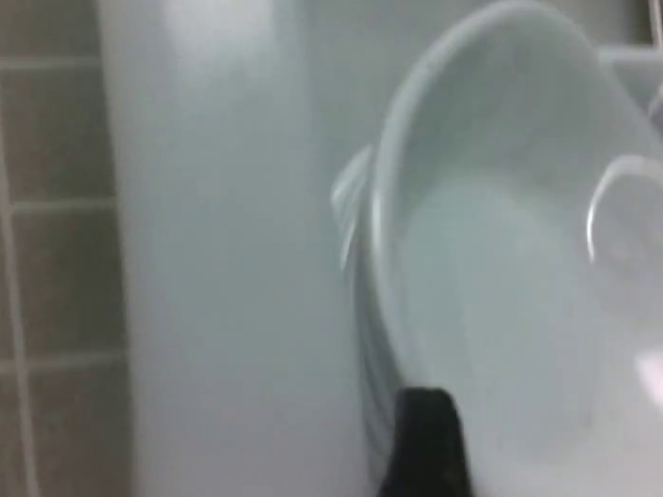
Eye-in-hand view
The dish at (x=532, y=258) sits 198 mm from the camera.
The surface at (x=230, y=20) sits 131 mm from the camera.
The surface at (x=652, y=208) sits 203 mm from the camera.
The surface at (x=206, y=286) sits 126 mm from the camera.
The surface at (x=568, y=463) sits 185 mm from the camera.
